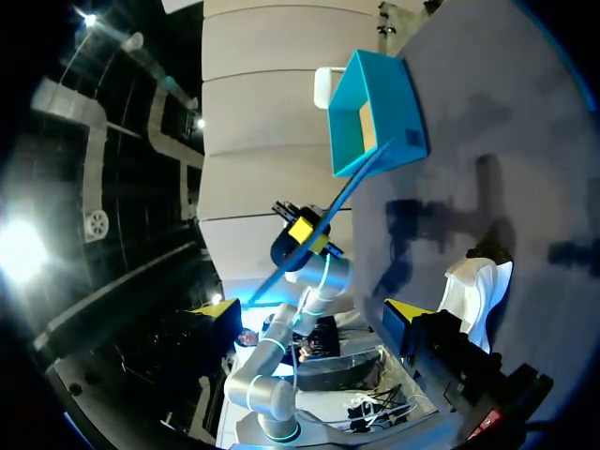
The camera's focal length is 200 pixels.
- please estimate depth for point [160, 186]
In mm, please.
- 3712 mm
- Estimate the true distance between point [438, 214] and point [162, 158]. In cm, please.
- 548.2 cm
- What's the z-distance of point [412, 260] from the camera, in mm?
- 492 mm
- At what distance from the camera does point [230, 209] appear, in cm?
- 161.6 cm
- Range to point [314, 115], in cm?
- 169.5 cm
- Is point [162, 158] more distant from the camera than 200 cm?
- yes
